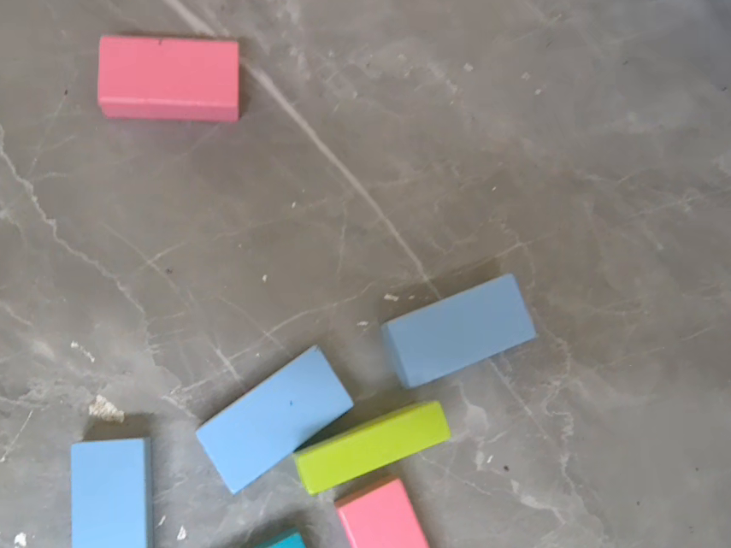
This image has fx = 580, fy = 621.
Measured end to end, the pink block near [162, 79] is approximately 6.0 centimetres.
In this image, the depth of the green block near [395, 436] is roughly 22.5 centimetres.
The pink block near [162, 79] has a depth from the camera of 25.2 centimetres.
